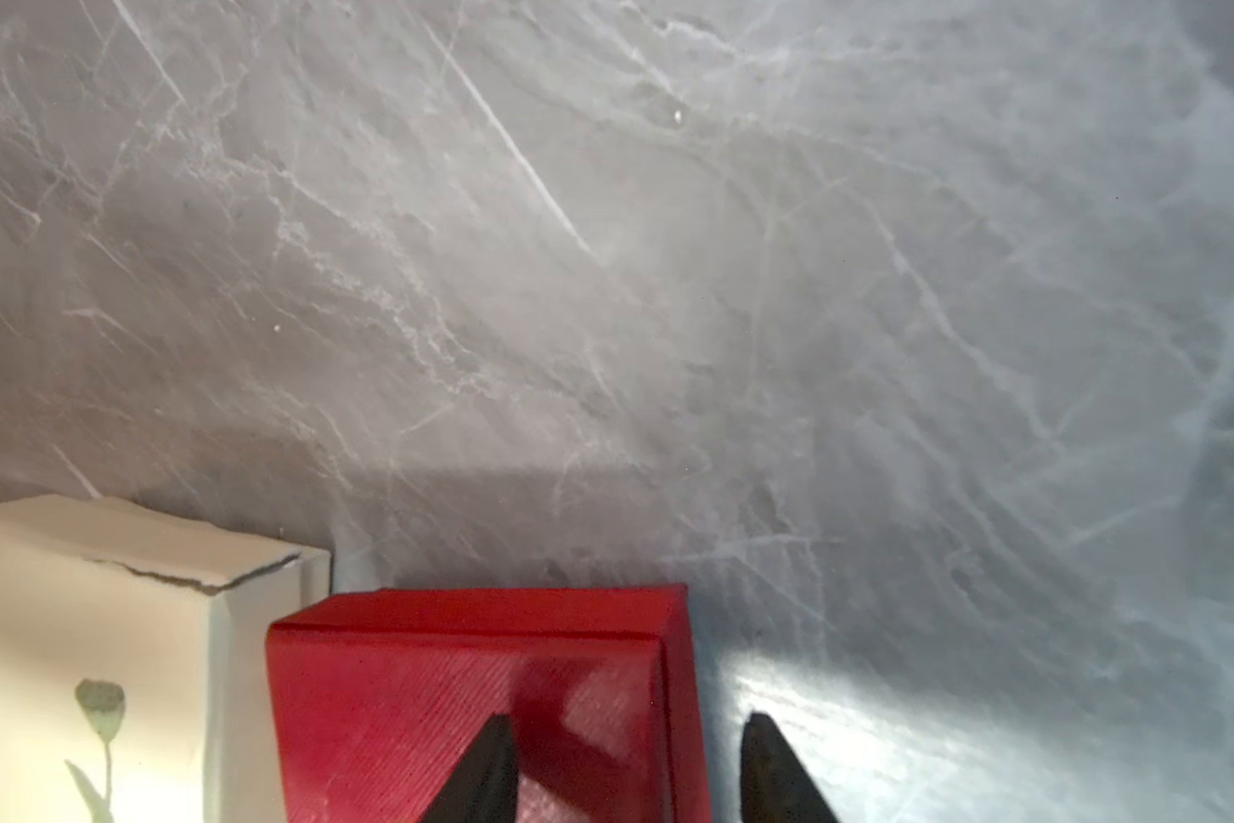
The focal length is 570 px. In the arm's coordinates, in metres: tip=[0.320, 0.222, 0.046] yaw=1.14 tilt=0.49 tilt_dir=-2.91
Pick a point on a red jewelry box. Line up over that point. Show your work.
Red jewelry box: at (403, 673)
Spot straight below the gripper: (630, 746)
Error right in the picture ≈ -0.041 m
Error up in the picture ≈ 0.006 m
Picture right, in the arm's axes = (cos(yaw), sin(yaw)) = (cos(1.14), sin(1.14)) = (0.418, 0.909)
Picture up, in the arm's axes = (-sin(yaw), cos(yaw)) = (-0.909, 0.418)
Move = error right × picture right + error up × picture up = -0.041 × (0.418, 0.909) + 0.006 × (-0.909, 0.418) = (-0.023, -0.035) m
Target = tip + move = (0.320, 0.222) + (-0.023, -0.035) = (0.297, 0.187) m
Length of the move = √((-0.023)² + (-0.035)²) = 0.042 m
Lined up before moving (within 0.02 m)? 0.042 ≥ 0.02, so no
